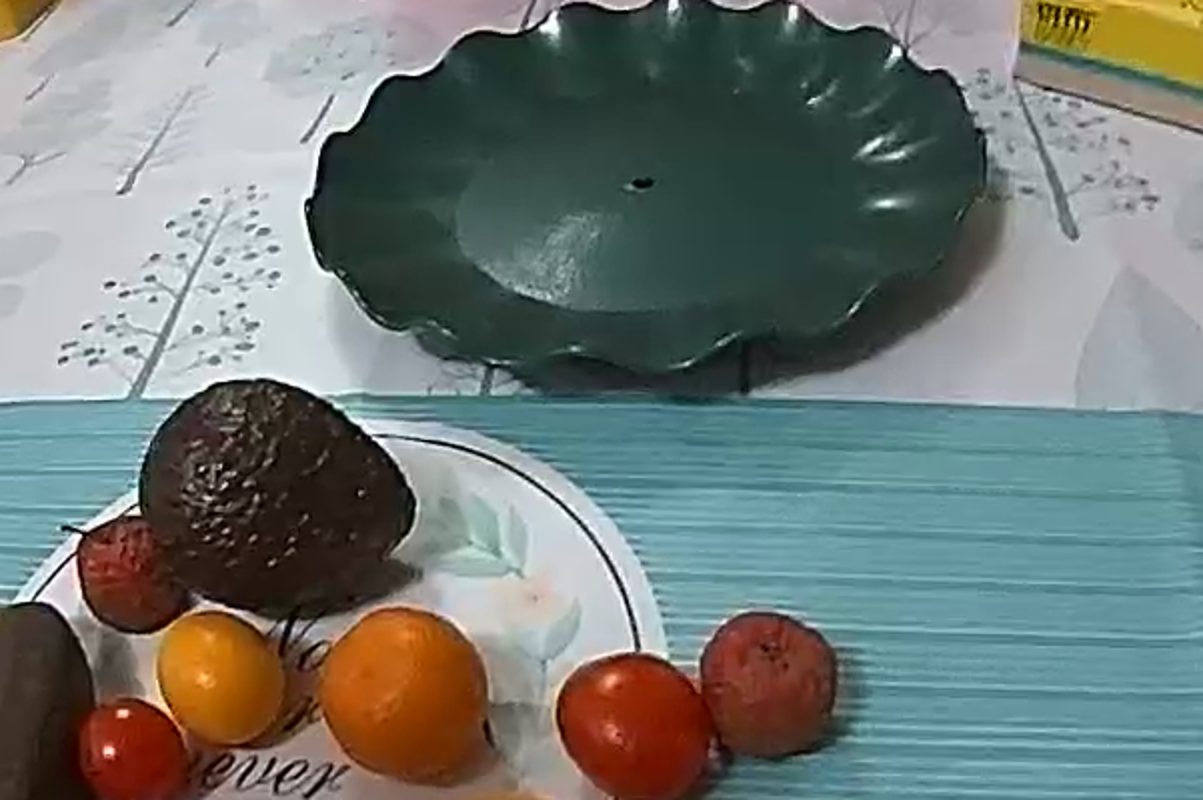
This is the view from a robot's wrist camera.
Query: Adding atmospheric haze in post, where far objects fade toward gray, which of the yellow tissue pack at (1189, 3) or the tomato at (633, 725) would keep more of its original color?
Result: The tomato
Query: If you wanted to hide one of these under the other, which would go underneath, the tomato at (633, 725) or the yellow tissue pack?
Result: The tomato
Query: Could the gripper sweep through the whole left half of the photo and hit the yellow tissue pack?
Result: No
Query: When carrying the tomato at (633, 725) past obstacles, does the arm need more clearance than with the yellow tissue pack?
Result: No
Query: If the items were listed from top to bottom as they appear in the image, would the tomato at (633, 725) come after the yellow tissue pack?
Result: Yes
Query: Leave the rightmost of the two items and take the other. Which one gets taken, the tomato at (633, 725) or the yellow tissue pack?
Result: The tomato
